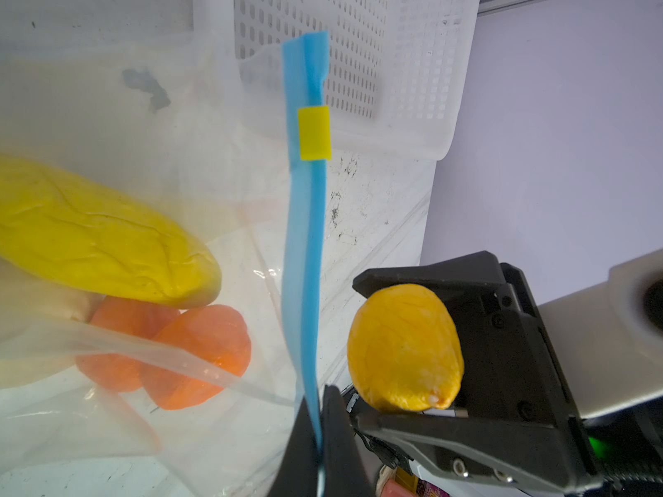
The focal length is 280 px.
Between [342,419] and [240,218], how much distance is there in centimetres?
23.9

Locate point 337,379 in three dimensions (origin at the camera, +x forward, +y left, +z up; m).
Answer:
(0.516, -0.010, -0.224)

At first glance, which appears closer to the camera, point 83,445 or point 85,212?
point 85,212

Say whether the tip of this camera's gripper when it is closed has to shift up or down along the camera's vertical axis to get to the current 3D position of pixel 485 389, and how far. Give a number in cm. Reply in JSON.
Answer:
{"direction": "down", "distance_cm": 2.1}

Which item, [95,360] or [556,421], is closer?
[556,421]

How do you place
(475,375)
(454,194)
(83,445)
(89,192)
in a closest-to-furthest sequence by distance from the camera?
(89,192)
(475,375)
(83,445)
(454,194)

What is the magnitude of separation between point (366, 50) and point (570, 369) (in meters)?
0.38

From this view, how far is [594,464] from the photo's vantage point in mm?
125

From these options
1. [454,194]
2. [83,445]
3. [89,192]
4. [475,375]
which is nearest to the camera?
[89,192]

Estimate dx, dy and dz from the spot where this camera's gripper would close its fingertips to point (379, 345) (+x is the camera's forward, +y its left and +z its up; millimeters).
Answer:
(23, -24, 12)

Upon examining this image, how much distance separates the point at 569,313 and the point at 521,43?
63.7cm

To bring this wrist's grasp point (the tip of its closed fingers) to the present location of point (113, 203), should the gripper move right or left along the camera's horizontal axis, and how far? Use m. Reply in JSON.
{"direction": "left", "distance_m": 0.107}

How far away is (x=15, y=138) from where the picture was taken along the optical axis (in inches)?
6.13

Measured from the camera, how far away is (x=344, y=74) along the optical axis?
0.34m

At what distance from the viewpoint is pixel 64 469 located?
0.21m

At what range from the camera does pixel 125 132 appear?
0.20 m

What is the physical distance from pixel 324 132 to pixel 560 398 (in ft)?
0.50

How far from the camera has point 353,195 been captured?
16.61 inches

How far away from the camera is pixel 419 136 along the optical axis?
1.314ft

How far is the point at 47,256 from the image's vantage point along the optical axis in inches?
4.82

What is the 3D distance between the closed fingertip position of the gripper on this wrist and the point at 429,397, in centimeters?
4.5

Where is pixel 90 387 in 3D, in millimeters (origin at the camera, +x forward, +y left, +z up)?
(211, 186, -100)

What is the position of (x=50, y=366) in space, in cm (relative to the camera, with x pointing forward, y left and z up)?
(18.1, 18.8, -7.4)

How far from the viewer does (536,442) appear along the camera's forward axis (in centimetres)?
11.6

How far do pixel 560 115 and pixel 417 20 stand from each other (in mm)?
366

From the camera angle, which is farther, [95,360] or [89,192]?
[95,360]

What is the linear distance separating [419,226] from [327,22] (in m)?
0.44
